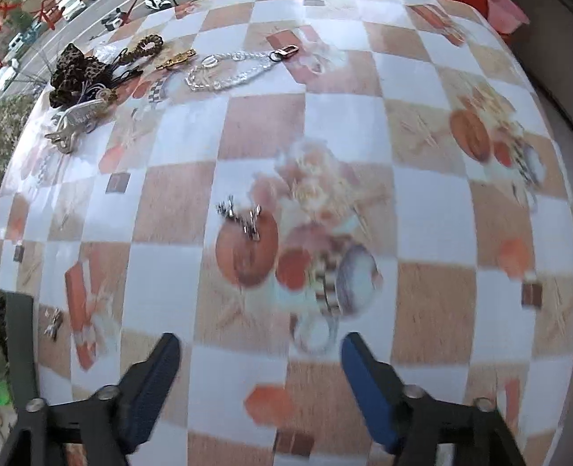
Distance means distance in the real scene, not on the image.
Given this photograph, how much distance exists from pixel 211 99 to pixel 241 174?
8.9cm

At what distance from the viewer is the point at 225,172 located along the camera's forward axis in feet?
0.64

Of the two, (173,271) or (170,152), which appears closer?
(173,271)

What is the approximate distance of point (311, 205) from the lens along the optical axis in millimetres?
180

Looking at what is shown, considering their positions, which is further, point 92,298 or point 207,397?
point 92,298

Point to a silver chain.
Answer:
[232,69]

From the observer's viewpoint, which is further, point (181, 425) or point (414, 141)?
point (414, 141)

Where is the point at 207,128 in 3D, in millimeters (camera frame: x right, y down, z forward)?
(-63, -88, 208)

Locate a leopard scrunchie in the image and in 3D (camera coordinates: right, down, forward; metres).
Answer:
(74, 73), at (-0.265, -0.226, 0.230)

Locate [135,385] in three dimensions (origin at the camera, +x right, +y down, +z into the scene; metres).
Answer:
(-0.046, 0.047, 0.065)

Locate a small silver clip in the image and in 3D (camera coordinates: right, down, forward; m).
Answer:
[251,226], at (-0.023, -0.004, 0.181)

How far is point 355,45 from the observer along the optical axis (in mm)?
220

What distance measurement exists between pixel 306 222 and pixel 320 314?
5.9 centimetres

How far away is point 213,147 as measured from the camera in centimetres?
20.2

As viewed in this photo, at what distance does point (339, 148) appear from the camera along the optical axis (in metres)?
0.19

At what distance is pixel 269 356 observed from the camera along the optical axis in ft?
0.52

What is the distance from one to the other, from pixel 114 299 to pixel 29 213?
198mm

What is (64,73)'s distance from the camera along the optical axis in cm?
22.7

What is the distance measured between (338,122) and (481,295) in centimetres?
16.2

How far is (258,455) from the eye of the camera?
13.8 cm
